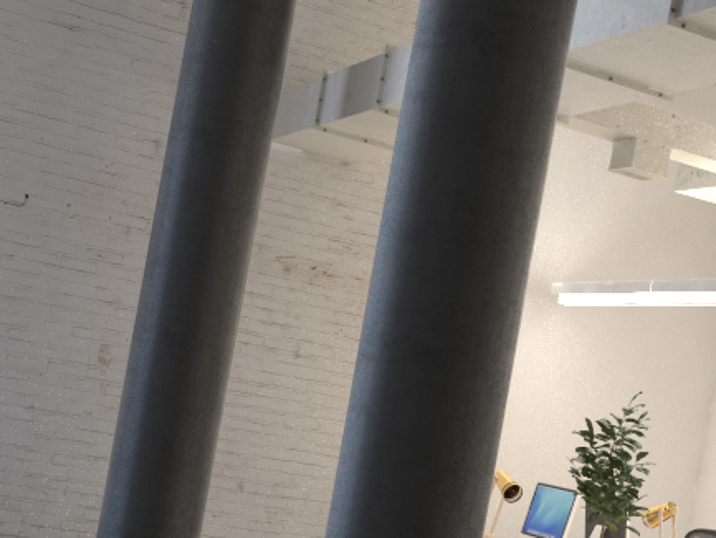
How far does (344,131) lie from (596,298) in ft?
6.52

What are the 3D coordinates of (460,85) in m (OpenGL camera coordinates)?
(0.34, 0.59, -4.82)

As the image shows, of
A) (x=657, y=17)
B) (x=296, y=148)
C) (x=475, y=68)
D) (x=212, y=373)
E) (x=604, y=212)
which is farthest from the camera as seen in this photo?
(x=604, y=212)

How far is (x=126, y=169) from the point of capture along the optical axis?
894cm

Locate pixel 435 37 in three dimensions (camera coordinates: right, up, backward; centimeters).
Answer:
(26, 75, -491)

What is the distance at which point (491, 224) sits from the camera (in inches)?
188

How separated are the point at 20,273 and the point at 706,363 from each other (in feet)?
15.9

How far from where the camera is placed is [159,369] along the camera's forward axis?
7572mm

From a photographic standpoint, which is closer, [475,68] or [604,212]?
[475,68]

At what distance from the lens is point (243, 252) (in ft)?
25.5

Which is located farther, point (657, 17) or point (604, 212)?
point (604, 212)

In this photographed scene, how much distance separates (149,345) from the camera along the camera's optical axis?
762 cm

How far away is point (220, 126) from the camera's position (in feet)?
25.2

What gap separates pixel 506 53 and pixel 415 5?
496cm

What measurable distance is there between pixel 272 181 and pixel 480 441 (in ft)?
15.6

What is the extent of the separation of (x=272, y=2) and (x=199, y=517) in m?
2.68

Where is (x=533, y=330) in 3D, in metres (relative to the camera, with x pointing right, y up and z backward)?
(1.19, -0.41, -9.96)

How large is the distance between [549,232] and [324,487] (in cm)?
234

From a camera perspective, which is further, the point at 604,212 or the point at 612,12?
the point at 604,212

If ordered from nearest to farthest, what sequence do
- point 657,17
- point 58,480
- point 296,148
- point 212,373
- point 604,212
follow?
point 657,17
point 212,373
point 58,480
point 296,148
point 604,212

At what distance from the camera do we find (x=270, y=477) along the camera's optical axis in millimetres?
9219

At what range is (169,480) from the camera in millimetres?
7519

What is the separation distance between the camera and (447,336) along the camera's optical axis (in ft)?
15.5
